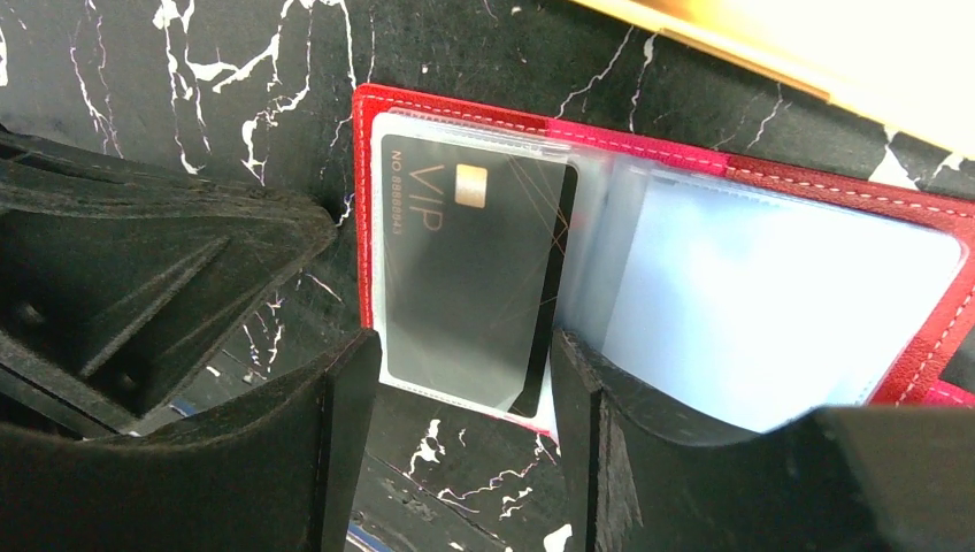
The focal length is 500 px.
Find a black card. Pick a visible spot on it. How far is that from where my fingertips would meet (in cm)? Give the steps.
Where the fingertips would meet: pixel (462, 340), depth ≈ 14.9 cm
Black card: pixel (475, 201), depth ≈ 13.3 cm
Forward = object depth - fingertip depth = 13.3 - 14.9 = -1.6 cm
Right of the fingertips ≈ 0.4 cm
Down from the fingertips ≈ -3.9 cm
Distance = √(forward² + right² + down²) = √((-1.6)² + 0.4² + (-3.9)²) = 4.2 cm
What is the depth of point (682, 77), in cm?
11.1
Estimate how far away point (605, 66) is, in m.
0.117
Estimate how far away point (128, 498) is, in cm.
4.8
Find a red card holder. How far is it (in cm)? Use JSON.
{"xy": [912, 384], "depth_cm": 11.7}
